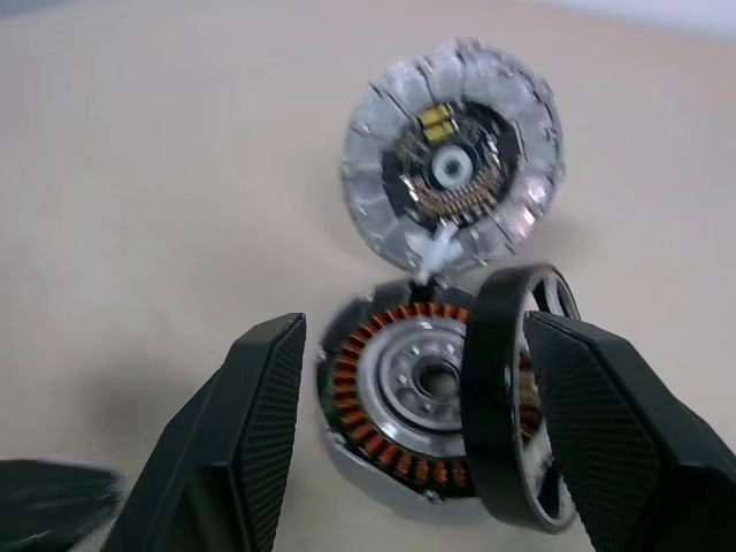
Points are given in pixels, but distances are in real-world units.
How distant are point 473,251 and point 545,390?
0.350ft

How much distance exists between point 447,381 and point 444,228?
0.207 ft

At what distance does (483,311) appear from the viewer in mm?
127

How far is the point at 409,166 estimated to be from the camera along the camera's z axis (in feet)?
0.600

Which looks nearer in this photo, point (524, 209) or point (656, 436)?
point (656, 436)

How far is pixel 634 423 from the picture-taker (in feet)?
0.212

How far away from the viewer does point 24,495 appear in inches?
3.66

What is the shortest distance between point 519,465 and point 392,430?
5.3cm

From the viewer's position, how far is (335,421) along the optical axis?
0.156m

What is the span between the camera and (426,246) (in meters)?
0.191

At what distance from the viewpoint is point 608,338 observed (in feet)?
0.264

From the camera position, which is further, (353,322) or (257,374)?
(353,322)

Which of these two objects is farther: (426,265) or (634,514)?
(426,265)

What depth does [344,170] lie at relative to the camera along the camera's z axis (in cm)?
17.7

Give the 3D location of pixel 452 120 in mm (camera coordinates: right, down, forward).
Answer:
(35, -62, 178)

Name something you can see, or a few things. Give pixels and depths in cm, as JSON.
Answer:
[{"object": "motor housing", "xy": [419, 414], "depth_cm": 15.8}, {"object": "spoked rotor", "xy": [511, 397], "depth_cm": 10.9}, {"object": "lid", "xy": [454, 160], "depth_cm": 18.5}]

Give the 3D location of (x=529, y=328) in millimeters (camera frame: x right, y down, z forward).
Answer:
(37, 12, 102)

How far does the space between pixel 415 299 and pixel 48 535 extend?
144 mm
